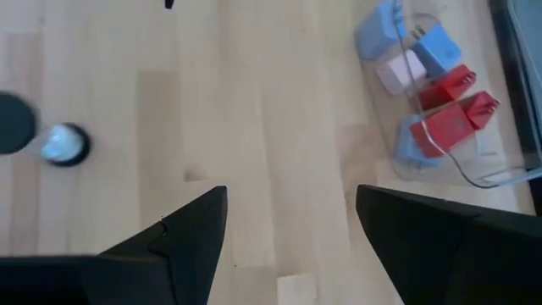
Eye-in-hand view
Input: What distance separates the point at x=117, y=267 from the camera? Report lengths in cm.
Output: 4.2 cm
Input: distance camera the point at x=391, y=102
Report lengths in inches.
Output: 14.6 in
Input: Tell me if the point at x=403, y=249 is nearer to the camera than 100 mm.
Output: yes
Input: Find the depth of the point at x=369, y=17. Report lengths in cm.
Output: 34.3 cm
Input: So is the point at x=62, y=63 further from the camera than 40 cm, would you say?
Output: no
